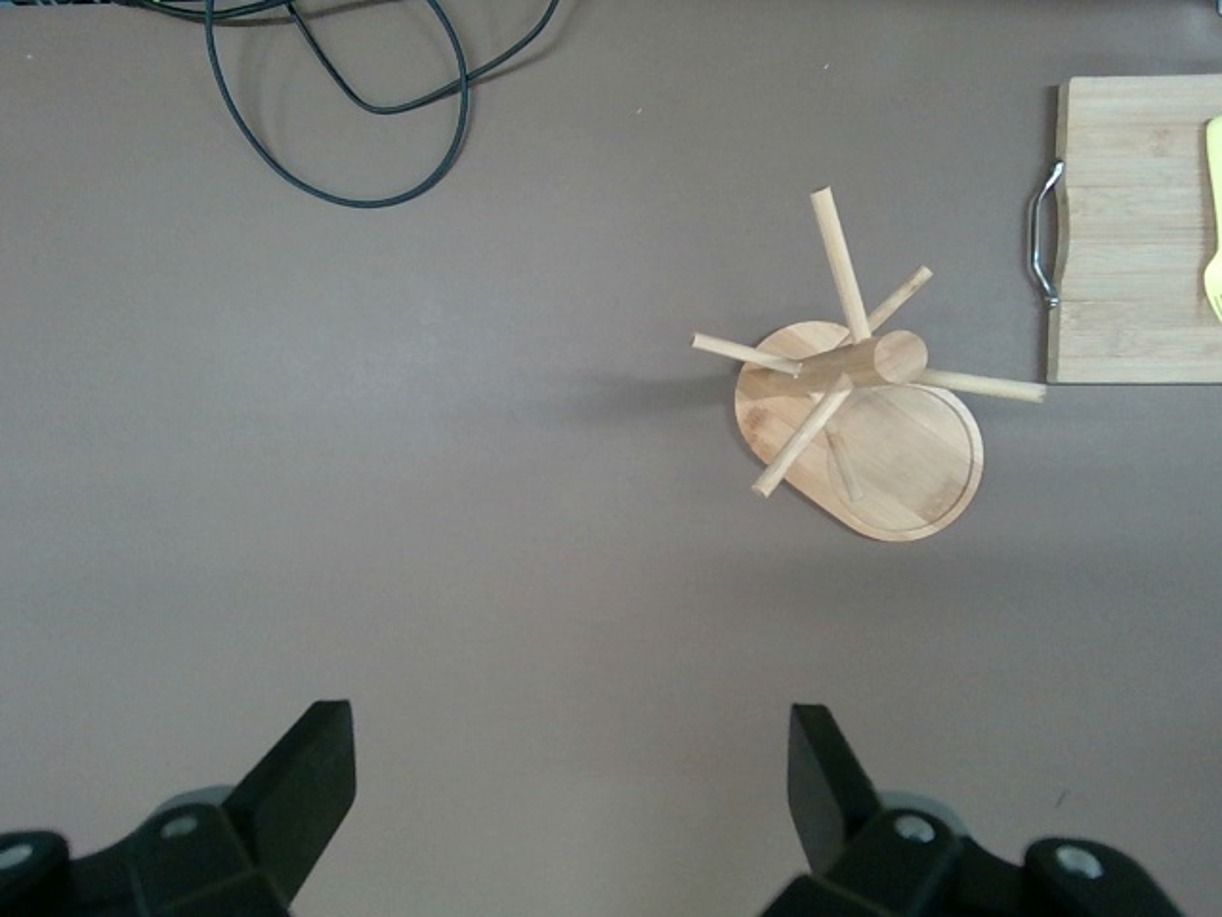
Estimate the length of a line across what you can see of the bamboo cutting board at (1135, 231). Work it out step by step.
True size ≈ 23.7 cm
Edge pixels: (1135, 77), (1135, 381)
Apparent size = 381 - 77 = 304 px
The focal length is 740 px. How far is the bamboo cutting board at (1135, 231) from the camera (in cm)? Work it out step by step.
Depth = focal length · true size / apparent size = 740 · 23.7 / 304 = 57.7 cm
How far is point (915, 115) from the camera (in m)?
0.600
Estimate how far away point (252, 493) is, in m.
0.644
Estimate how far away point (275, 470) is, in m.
0.642
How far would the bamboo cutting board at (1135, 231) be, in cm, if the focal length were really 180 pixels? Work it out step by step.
Depth = focal length · true size / apparent size = 180 · 23.7 / 304 = 14.0 cm
